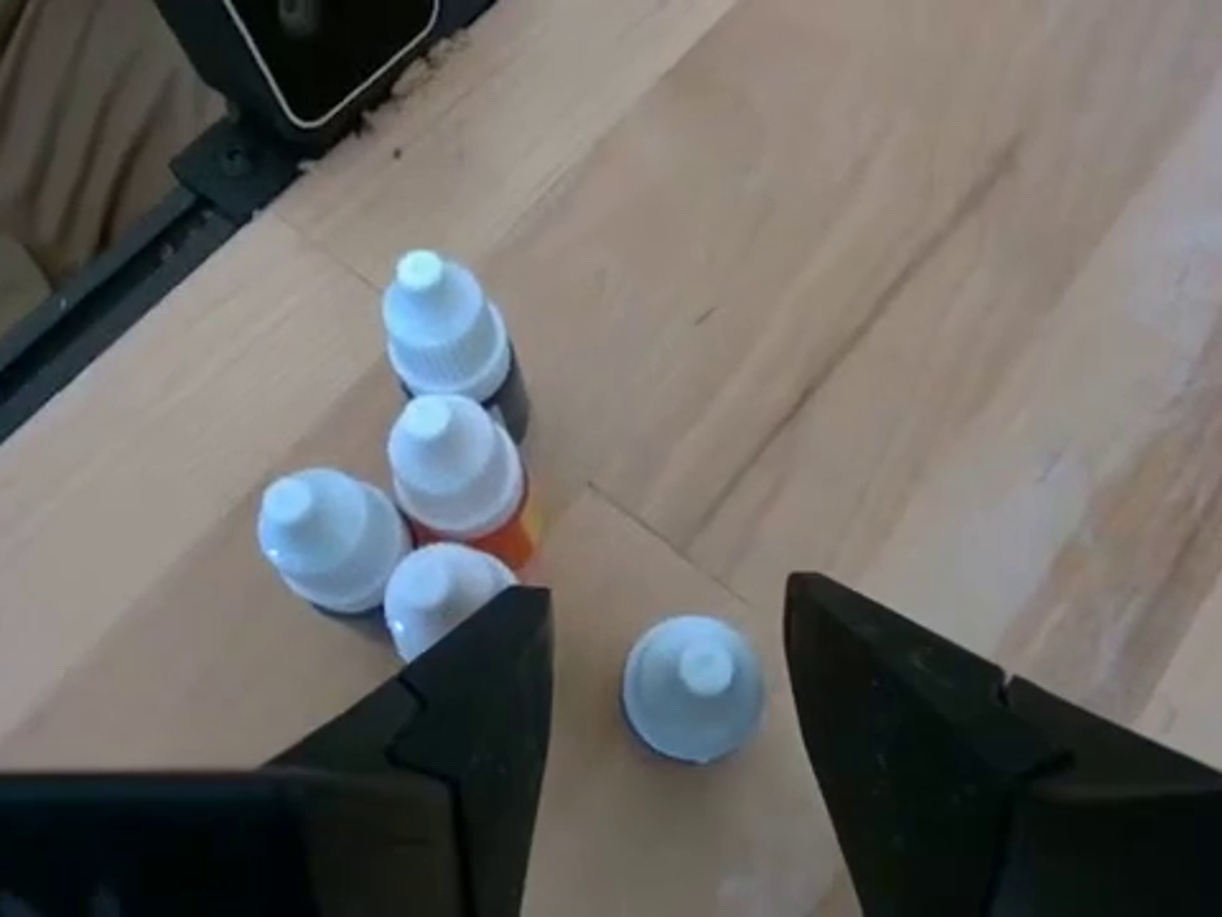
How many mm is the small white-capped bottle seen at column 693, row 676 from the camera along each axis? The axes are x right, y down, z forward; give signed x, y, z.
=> 11, 23, 91
